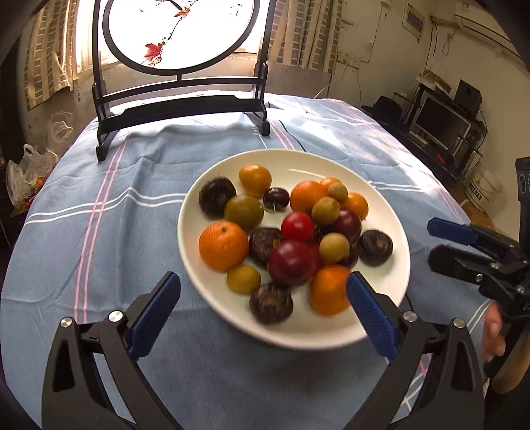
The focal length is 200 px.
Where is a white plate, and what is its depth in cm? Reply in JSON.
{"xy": [306, 330], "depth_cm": 14.7}
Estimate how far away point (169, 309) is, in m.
0.09
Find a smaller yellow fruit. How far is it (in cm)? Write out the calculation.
Location: (243, 278)
Endpoints: (226, 279), (260, 279)
Apparent span = 260 − 226 = 34 px
True span ≈ 2.8 cm
Depth = focal length × true span / apparent span = 200 × 2.8 / 34 = 16.5 cm
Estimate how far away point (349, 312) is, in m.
0.17
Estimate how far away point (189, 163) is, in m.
0.30
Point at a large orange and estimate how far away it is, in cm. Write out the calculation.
Location: (223, 242)
Endpoints: (202, 258), (244, 232)
Apparent span = √((244 − 202)² + (258 − 232)²) = 49 px
True span ≈ 4.3 cm
Depth = focal length × true span / apparent span = 200 × 4.3 / 49 = 17.6 cm
